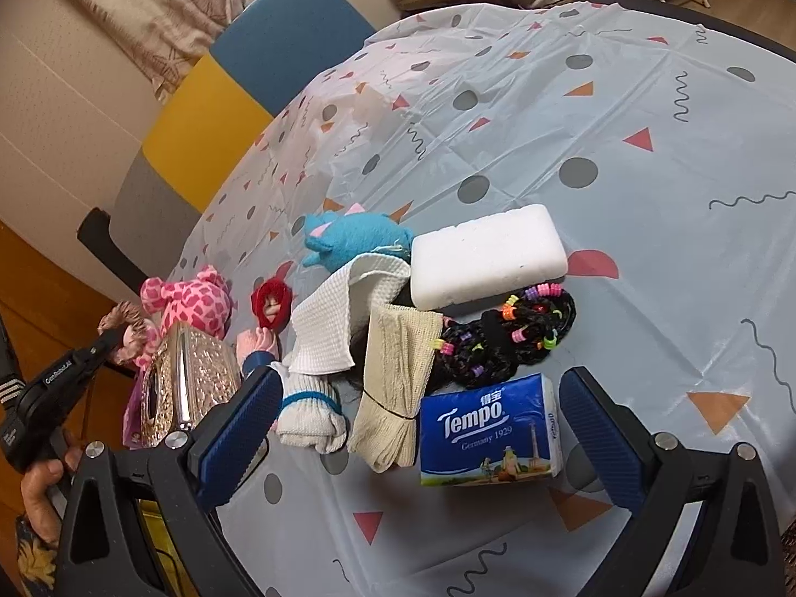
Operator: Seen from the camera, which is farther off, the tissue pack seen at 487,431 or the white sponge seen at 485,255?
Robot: white sponge
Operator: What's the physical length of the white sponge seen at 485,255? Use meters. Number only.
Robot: 0.098
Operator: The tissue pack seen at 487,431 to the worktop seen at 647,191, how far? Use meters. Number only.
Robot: 0.185
